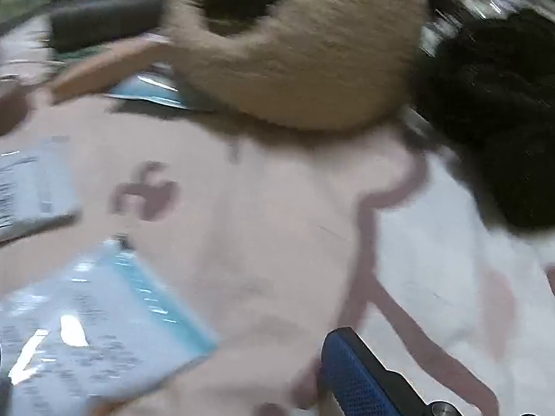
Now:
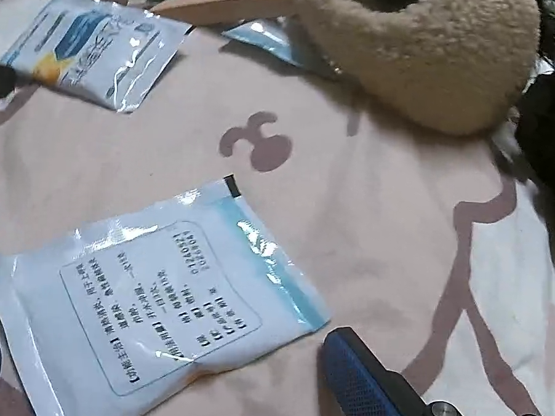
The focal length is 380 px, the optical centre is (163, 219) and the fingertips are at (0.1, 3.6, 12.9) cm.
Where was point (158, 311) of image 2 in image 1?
[64, 360]
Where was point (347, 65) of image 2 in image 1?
[220, 95]
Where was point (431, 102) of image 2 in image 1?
[308, 106]
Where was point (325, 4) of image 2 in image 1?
[186, 44]
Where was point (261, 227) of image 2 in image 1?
[150, 273]
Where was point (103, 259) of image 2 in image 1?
[17, 324]
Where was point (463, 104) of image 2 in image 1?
[345, 97]
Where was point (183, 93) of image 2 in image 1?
[77, 163]
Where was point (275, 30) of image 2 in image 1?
[157, 77]
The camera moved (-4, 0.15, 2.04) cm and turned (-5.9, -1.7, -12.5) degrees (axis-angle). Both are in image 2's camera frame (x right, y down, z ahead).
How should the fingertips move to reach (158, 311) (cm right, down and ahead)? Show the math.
Same point in image 1: (64, 360)
Lens distortion: too large to triangulate
Depth by eye ≈ 11.9 cm
Right of the camera = (x - centre x) · depth / focal length = (158 - 163) · 11.9 / 380 = -0.2 cm
Down from the camera = (y - centre y) · depth / focal length = (311 - 219) · 11.9 / 380 = 2.9 cm
From the fingertips = (right, down, depth) - fingertips = (-0.2, 2.9, 11.9) - (0.1, 3.6, 12.9) = (-0.3, -0.7, -1.0) cm
Between the fingers? yes
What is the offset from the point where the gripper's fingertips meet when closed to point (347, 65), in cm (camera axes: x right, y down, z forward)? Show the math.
Same point in image 1: (220, 95)
Lens distortion: too large to triangulate
Depth by eye ≈ 16.2 cm
Right of the camera ≈ 9.2 cm
Down from the camera ≈ -7.7 cm
From the fingertips = (right, down, depth) - fingertips = (9.2, -7.7, 16.2) - (0.1, 3.6, 12.9) = (9.1, -11.3, 3.3) cm
Between the fingers? no
